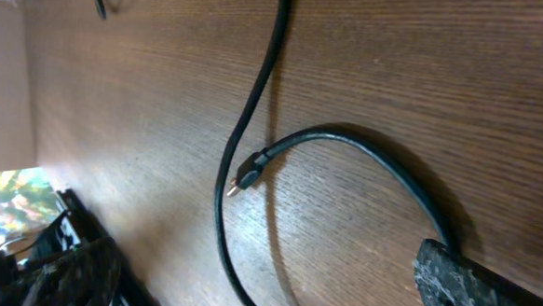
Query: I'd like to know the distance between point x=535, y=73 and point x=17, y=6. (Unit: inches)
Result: 37.3 inches
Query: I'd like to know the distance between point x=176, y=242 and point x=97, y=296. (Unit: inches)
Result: 7.6 inches
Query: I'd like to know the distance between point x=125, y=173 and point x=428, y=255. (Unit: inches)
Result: 12.8 inches
